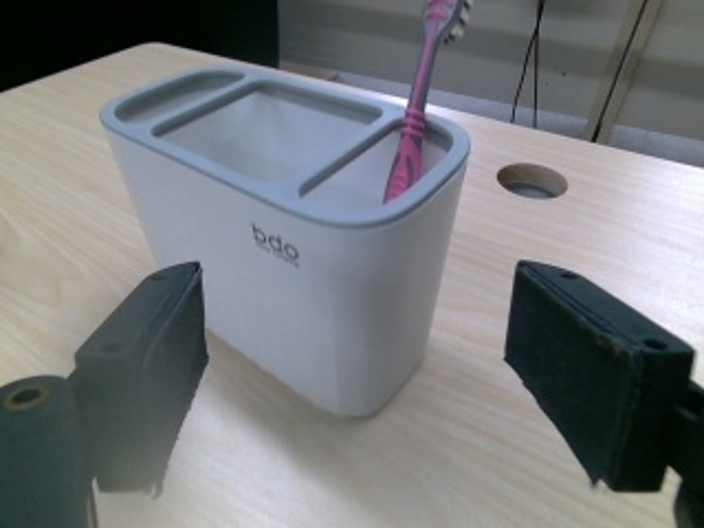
From where the picture was taken, the white toothbrush holder at (289, 273) is about sixteen centimetres away.
How much farther the point at (38, 185) is than the point at (366, 408) from the camera: sixteen centimetres.
The actual distance between the point at (42, 333) and the white toothbrush holder at (289, 273) is close to eighteen centimetres.
The point at (366, 29) sits one hundred sixty-one centimetres from the camera.
Weighing the point at (471, 460) against the point at (42, 333) for camera distance, the nearer is the point at (471, 460).
From the camera, the point at (82, 216) is more distant than the point at (339, 177) by thirteen centimetres.
